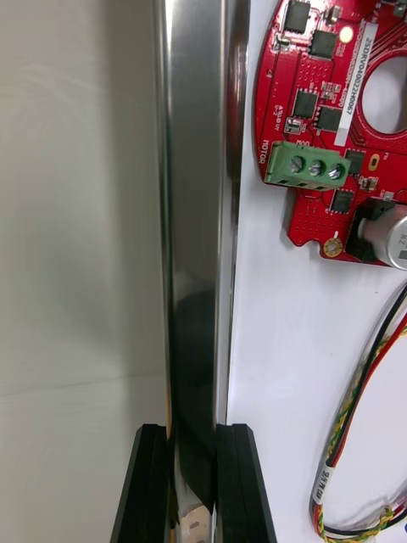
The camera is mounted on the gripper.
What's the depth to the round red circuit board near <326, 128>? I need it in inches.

4.2 in

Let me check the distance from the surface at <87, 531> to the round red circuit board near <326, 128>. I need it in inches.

7.3 in

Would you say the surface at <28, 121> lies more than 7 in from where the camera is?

No

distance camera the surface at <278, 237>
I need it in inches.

4.7 in

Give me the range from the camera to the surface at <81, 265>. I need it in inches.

4.0 in

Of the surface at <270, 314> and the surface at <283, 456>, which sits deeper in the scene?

The surface at <283, 456>

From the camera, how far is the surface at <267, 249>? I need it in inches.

4.7 in

